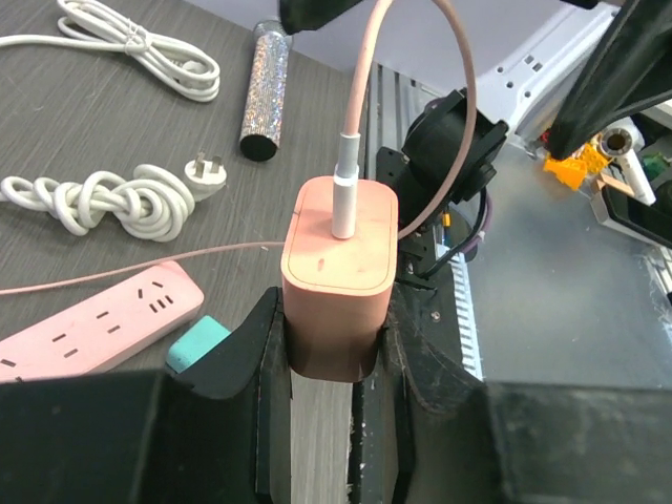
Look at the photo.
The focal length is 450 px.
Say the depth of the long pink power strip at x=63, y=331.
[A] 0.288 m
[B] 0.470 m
A
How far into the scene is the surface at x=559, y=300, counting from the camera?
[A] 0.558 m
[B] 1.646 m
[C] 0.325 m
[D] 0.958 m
A
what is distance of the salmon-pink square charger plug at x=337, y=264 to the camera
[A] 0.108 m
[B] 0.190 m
A
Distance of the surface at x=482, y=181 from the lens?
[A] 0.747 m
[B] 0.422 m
B
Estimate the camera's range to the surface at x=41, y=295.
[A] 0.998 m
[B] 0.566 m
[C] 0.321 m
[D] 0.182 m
C
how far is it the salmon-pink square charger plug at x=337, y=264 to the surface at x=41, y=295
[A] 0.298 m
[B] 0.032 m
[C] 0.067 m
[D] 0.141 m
A
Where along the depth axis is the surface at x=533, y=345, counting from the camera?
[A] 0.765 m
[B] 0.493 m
B
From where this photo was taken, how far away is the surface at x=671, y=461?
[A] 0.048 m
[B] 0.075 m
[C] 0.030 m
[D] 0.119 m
C
